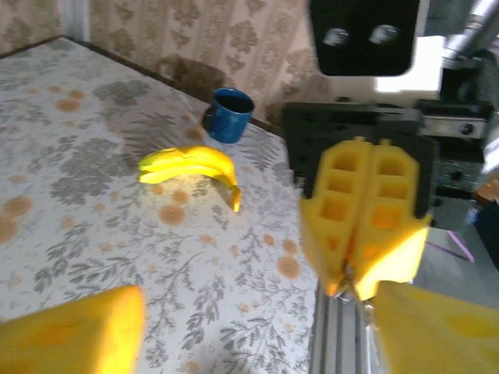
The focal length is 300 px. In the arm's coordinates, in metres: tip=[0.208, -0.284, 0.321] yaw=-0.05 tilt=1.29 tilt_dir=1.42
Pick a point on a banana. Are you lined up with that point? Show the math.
Banana: pixel (161, 165)
Spot straight below the gripper: below the picture
Offset right in the picture ≈ -0.073 m
Offset up in the picture ≈ 0.332 m
Picture right, in the arm's axes = (cos(yaw), sin(yaw)) = (cos(-0.05), sin(-0.05)) = (0.999, -0.050)
Picture up, in the arm's axes = (-sin(yaw), cos(yaw)) = (0.050, 0.999)
Move = offset right * picture right + offset up * picture up = -0.073 * (0.999, -0.050) + 0.332 * (0.050, 0.999) = (-0.056, 0.335) m
Target = tip + move = (0.208, -0.284) + (-0.056, 0.335) = (0.152, 0.051) m
Length of the move = sqrt((-0.056)^2 + 0.335^2) = 0.340 m
Lined up (within 0.02 m)? 0.340 >= 0.02, so no
